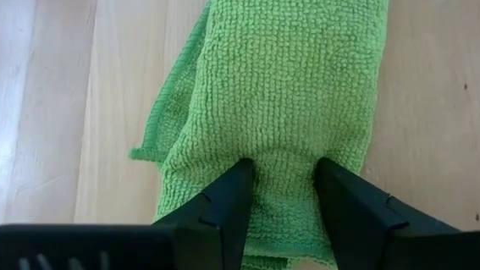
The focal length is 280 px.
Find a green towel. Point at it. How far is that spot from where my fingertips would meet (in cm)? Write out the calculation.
Where the fingertips would meet: pixel (287, 175), depth ~ 11.0 cm
Green towel: pixel (267, 98), depth ~ 9.4 cm
Forward = object depth - fingertip depth = 9.4 - 11.0 = -1.6 cm
Right of the fingertips ~ -0.8 cm
Down from the fingertips ~ -2.9 cm
Straight-line distance = sqrt(forward**2 + right**2 + down**2) = sqrt((-1.6)**2 + (-0.8)**2 + (-2.9)**2) = 3.4 cm
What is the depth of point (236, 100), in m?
0.094
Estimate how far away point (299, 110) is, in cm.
9.3
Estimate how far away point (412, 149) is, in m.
0.104
